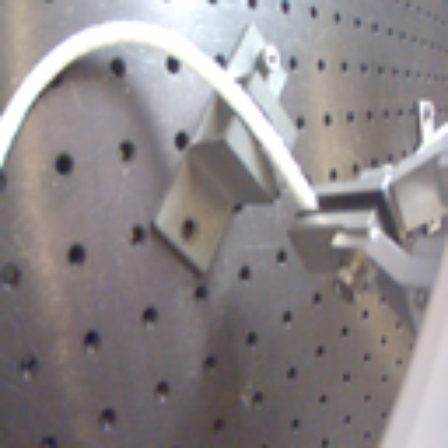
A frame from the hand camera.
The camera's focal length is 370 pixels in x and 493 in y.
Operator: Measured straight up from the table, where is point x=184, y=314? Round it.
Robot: 0 cm
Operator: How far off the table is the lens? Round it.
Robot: 13 cm
